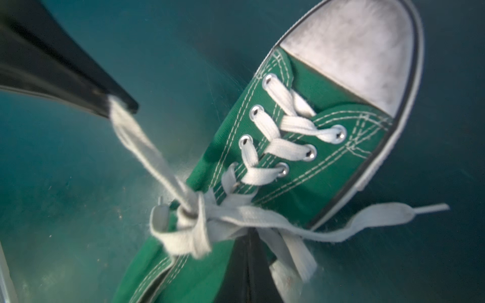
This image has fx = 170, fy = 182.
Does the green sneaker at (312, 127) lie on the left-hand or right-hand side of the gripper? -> Right.
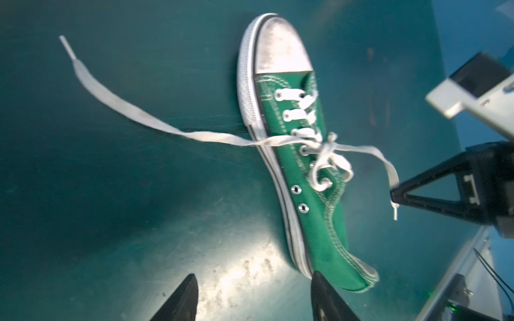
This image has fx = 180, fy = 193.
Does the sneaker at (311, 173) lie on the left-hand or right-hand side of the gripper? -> Right.
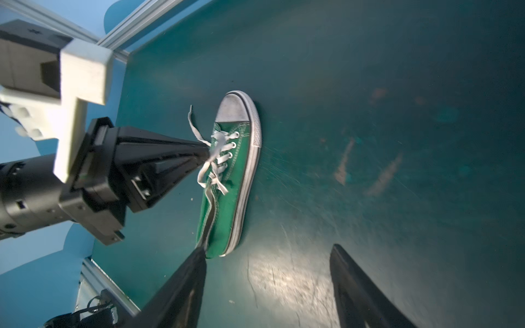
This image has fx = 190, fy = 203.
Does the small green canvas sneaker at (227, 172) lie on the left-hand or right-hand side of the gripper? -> Left.
